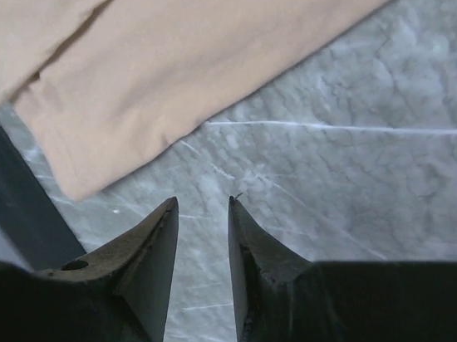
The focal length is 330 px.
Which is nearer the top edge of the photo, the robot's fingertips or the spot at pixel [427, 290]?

The robot's fingertips are closer to the top edge than the spot at pixel [427, 290].

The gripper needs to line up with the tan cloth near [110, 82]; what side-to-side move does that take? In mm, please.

About 66 mm to the left, I think.

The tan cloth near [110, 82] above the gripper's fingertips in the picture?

Yes.

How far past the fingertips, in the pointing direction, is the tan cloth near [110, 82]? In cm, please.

10.5 cm ahead.

